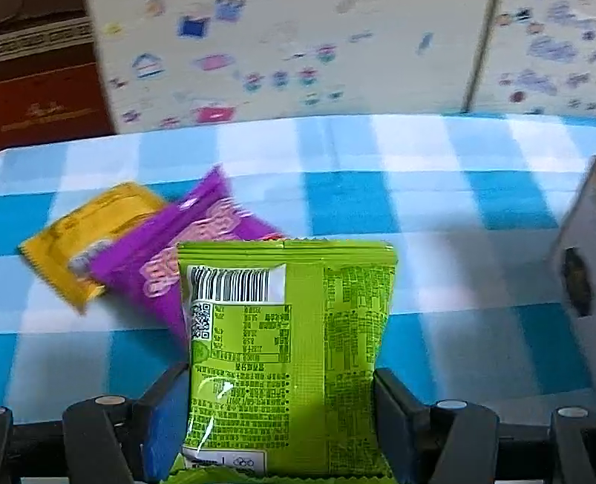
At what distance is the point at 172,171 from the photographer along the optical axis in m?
0.35

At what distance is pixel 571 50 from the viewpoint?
0.36 m

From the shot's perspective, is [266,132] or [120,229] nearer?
[120,229]

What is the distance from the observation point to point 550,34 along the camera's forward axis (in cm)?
35.3

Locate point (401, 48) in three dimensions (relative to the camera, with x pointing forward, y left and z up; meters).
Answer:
(0.354, -0.070, 0.131)

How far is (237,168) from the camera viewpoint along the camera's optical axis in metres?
0.35

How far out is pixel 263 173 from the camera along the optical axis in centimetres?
35.1

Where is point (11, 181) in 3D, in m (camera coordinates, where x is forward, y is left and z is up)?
(0.347, 0.200, 0.043)

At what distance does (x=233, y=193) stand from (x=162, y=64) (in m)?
0.10

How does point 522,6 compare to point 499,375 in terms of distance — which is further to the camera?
point 522,6

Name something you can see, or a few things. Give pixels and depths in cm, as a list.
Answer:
- blue-and-white checked cloth (447, 201): 34.1 cm
- flat green plastic snack packet (288, 357): 14.8 cm
- yellow flat packet (91, 238): 29.6 cm
- purple flat packet (160, 250): 27.4 cm

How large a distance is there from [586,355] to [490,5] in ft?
0.76

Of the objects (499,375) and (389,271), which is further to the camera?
(499,375)

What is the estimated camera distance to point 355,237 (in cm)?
32.3

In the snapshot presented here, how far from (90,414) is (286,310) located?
70 mm

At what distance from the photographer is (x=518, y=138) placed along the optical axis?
388 millimetres

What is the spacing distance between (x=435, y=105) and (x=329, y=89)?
0.08 meters

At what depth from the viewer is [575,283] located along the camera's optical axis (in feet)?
0.90
